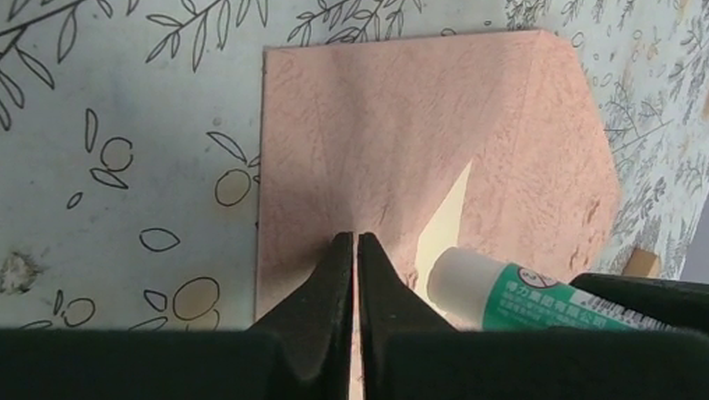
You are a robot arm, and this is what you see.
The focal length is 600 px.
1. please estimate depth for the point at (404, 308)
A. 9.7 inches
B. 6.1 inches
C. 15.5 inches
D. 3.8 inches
D.
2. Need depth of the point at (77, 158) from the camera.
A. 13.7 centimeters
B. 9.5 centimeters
B.
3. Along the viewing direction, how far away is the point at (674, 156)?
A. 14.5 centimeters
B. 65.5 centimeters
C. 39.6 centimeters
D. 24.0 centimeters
C.
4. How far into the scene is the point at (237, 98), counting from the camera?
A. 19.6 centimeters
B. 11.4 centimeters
B.
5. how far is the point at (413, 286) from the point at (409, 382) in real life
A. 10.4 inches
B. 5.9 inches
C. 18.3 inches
B.
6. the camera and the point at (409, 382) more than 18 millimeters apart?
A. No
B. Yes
B.
